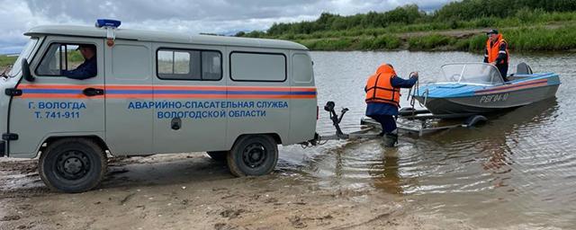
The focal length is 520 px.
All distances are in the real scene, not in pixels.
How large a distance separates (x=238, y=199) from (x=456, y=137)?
22.4 feet

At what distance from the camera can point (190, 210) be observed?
6.72 meters

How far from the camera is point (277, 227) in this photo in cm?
607

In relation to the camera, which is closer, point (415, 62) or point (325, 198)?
point (325, 198)

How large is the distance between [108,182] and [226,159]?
197cm

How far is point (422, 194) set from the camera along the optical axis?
754 cm

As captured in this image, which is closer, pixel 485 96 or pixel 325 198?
pixel 325 198

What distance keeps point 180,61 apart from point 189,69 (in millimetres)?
181

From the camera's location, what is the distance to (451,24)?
51844 mm

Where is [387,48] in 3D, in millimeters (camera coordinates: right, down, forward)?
(9531, -6426, 50312)

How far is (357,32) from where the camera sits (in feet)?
217

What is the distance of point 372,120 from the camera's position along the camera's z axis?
511 inches

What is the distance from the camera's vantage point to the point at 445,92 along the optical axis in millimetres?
13445

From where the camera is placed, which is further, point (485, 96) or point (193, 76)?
point (485, 96)

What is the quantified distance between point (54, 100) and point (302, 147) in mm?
5199

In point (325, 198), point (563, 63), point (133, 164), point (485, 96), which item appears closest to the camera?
point (325, 198)

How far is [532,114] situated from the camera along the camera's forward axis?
15.0m

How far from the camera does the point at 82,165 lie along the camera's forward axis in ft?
24.2

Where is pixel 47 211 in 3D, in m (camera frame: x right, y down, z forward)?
(-3.00, 1.21, 6.55)

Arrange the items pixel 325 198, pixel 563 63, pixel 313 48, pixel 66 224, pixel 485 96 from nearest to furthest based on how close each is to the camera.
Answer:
pixel 66 224
pixel 325 198
pixel 485 96
pixel 563 63
pixel 313 48

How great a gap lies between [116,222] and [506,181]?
19.1ft

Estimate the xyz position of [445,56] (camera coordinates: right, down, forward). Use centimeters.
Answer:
(1089, -409, 3641)

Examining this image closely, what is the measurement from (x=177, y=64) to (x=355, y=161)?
3.91 m
